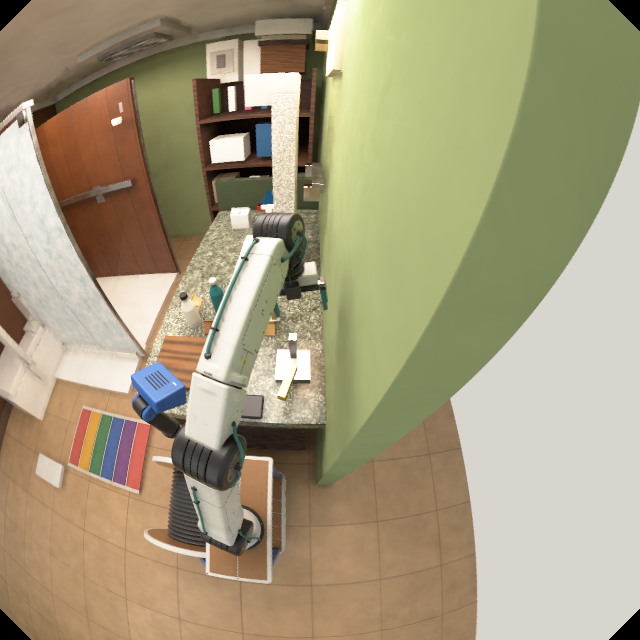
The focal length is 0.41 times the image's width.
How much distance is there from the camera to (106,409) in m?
1.64

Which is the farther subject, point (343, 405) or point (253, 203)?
point (253, 203)

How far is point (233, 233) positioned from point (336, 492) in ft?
6.32

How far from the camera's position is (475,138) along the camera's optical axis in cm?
9.7

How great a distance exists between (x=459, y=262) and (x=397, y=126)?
0.18m

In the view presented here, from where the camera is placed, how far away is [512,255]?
12.3 cm

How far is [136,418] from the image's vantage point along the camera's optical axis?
1.65 metres

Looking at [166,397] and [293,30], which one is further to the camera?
[293,30]

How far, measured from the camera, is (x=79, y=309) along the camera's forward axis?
57.27 inches

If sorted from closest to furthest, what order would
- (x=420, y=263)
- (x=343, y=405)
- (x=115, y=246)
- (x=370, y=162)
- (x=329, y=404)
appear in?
(x=420, y=263)
(x=370, y=162)
(x=343, y=405)
(x=329, y=404)
(x=115, y=246)

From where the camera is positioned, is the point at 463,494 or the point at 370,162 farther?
the point at 463,494

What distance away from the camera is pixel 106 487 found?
48.12 inches

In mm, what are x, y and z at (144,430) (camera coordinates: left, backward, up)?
(1365, -1571, -860)

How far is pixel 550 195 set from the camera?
0.09 metres

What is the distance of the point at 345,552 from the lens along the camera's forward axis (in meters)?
1.20

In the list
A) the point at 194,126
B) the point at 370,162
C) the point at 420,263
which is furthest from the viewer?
the point at 194,126

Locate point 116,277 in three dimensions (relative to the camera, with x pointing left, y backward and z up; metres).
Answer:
(2.642, -2.618, 0.552)

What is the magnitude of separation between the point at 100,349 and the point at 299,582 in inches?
100.45

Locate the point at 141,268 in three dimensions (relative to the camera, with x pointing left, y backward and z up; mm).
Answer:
(2159, -2585, 623)

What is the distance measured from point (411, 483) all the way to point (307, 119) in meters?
3.21

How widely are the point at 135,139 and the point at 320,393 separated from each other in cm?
250.0

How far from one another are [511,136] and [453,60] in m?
0.09

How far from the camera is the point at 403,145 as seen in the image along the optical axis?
0.20 m
